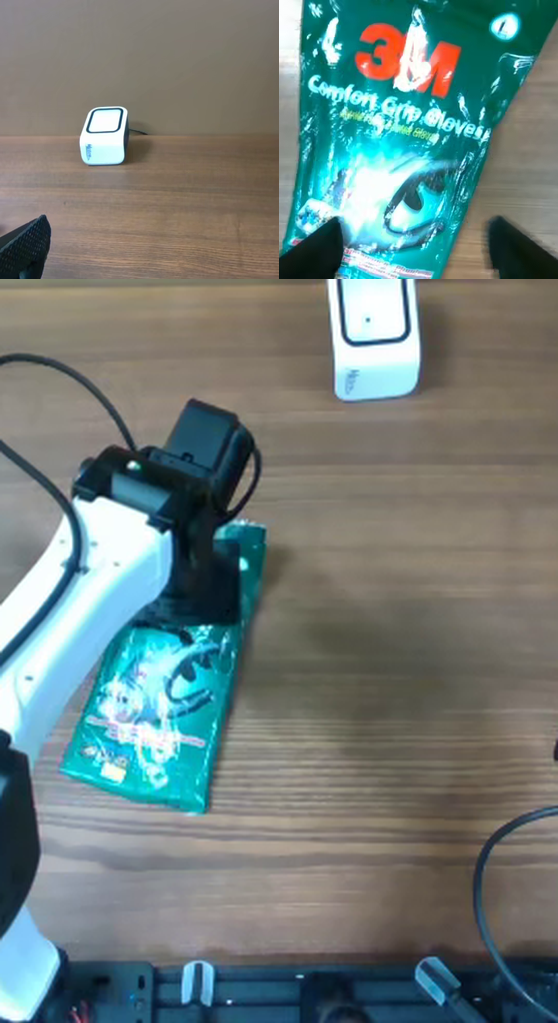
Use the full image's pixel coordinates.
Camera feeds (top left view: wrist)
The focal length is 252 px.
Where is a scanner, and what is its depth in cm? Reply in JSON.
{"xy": [104, 136], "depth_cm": 50.6}
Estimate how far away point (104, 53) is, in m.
0.58
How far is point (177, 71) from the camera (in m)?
0.58
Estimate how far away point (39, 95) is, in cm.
63.4
